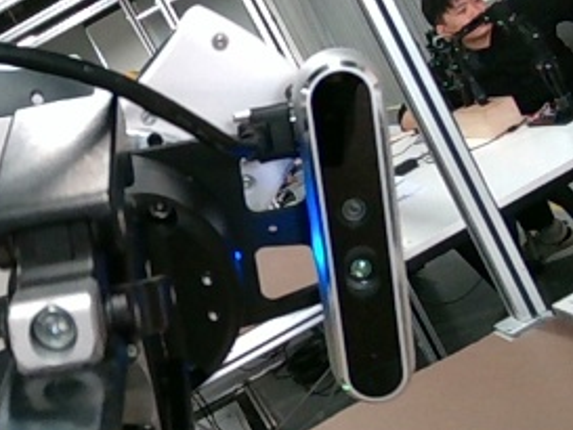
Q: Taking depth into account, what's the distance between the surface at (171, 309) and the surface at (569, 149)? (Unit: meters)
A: About 2.05 m.
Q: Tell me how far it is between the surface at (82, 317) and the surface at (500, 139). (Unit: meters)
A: Best guess: 2.46 m.
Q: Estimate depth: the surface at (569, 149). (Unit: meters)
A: 2.10 m.
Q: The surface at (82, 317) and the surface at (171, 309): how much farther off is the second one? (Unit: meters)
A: It's 0.04 m farther away.
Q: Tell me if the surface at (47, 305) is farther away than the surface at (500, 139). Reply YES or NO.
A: NO
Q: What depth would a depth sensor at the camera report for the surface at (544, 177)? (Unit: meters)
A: I'd estimate 2.00 m.
